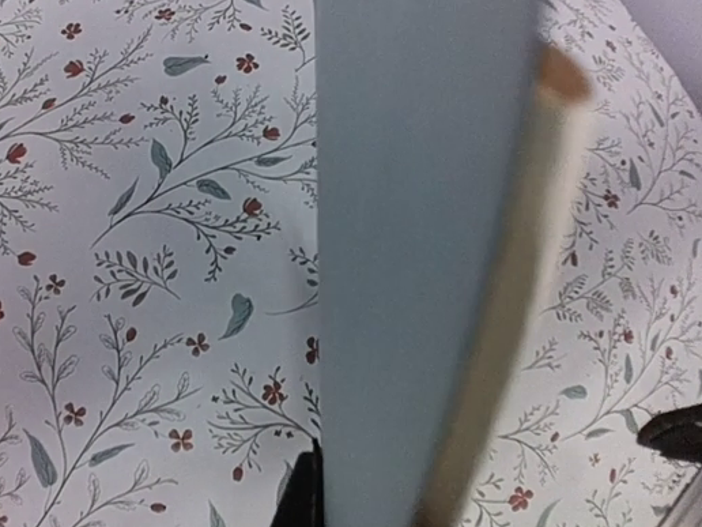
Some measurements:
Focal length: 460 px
In this picture, how far from the camera is pixel (222, 120) in centimeters? Reply in plain English.

The depth is 28 cm.

Pixel (241, 496) — depth in centimeters? Reply in plain English.

Approximately 23 cm.

From where this photo was taken, how far away is pixel (124, 230) in centimeters? Reply in plain English.

Estimated at 25 cm.

How far into the scene is pixel (299, 380), counting from the camera in centimeters? Reply in plain English.

Approximately 25 cm.

How much distance separates the camera from pixel (612, 132) in centimeters? Reply in plain English.

It's roughly 38 cm from the lens.

